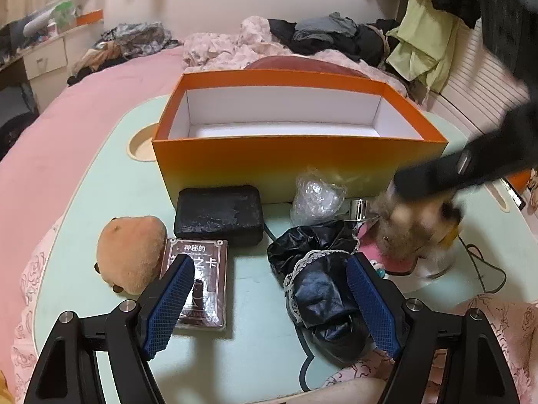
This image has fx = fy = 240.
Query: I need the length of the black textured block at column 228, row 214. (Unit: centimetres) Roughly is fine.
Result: 6 centimetres
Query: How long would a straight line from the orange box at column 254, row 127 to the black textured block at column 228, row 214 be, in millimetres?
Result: 145 millimetres
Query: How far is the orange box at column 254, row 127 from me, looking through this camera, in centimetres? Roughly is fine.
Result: 27 centimetres
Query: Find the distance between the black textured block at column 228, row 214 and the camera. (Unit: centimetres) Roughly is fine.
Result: 15 centimetres
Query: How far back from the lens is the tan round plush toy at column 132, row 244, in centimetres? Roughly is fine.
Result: 13 centimetres
